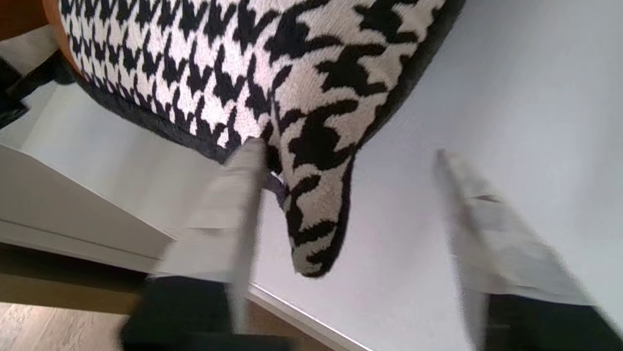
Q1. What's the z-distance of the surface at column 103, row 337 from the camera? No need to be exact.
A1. 1.01 m

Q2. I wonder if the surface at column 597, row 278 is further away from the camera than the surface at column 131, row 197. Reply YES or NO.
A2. NO

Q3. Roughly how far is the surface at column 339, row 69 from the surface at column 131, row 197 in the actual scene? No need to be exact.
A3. 0.24 m

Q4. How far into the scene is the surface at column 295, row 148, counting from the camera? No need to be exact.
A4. 0.10 m

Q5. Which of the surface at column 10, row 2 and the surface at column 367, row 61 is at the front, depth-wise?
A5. the surface at column 367, row 61

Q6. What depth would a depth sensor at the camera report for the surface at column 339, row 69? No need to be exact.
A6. 0.10 m

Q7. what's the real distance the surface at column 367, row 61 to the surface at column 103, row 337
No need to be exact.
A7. 1.17 m

